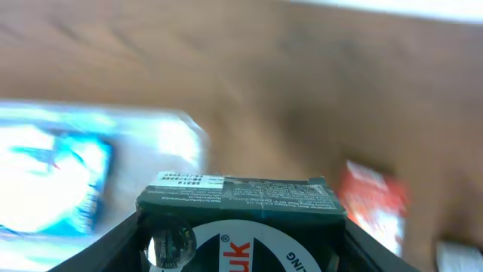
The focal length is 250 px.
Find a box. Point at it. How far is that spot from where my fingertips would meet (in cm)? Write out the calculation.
Where the fingertips would meet: pixel (238, 224), depth ≈ 9.5 cm
Box: pixel (222, 223), depth ≈ 7.0 cm
Forward = object depth - fingertip depth = 7.0 - 9.5 = -2.5 cm
Right of the fingertips ≈ -0.5 cm
Down from the fingertips ≈ -1.0 cm
Distance = sqrt(forward^2 + right^2 + down^2) = sqrt((-2.5)^2 + (-0.5)^2 + (-1.0)^2) = 2.7 cm
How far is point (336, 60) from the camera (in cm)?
35.1
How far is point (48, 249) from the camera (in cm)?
27.8
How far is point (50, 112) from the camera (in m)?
0.326
